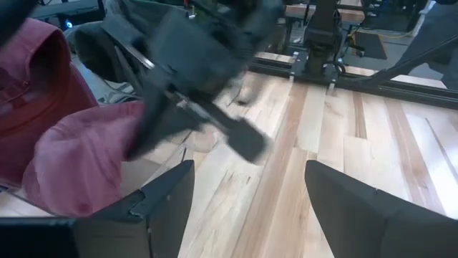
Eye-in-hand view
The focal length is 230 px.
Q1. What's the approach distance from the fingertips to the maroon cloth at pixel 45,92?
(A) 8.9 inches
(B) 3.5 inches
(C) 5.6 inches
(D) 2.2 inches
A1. A

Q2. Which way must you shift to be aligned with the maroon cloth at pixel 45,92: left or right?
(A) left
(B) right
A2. A

